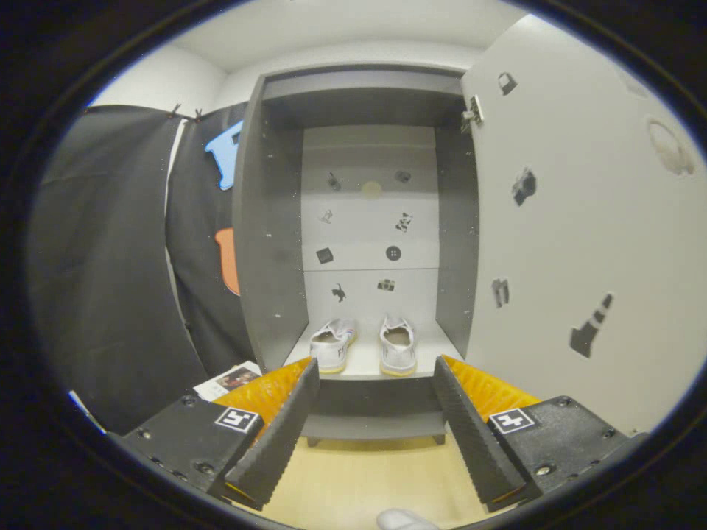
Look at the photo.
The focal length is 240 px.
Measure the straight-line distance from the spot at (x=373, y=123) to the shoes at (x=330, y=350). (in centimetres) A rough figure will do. 61 cm
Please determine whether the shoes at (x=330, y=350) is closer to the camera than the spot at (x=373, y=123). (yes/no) yes
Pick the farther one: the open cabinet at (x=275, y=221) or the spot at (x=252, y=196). the open cabinet at (x=275, y=221)
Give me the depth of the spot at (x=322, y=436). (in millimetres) 378 mm
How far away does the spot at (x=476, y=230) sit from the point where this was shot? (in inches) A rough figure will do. 14 in
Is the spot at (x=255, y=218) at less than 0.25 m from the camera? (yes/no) no
